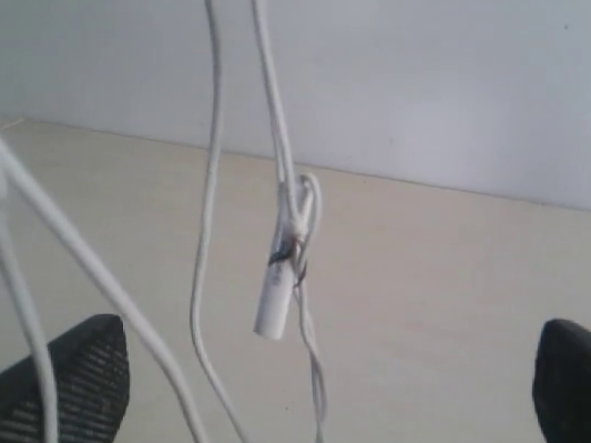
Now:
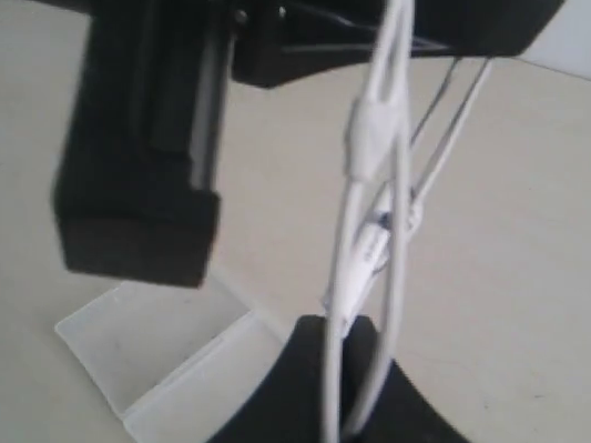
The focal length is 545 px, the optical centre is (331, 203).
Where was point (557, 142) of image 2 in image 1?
[445, 250]
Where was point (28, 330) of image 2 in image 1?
out of view
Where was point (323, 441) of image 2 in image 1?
on the gripper
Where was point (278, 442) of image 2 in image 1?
on the gripper
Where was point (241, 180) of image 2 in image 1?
hidden
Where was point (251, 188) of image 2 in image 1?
hidden
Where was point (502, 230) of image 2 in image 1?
[405, 350]
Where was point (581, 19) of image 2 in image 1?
[444, 133]
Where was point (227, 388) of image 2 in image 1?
out of view
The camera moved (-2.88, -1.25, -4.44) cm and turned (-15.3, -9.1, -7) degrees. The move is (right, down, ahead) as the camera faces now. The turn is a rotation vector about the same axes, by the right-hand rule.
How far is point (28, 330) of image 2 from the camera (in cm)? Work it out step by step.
In image 1: out of view, so can't triangulate
Depth by eye ≈ 40.5 cm
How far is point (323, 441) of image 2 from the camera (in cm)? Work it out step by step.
In image 1: it moves with the camera, so can't triangulate
Depth by eye ≈ 7.8 cm
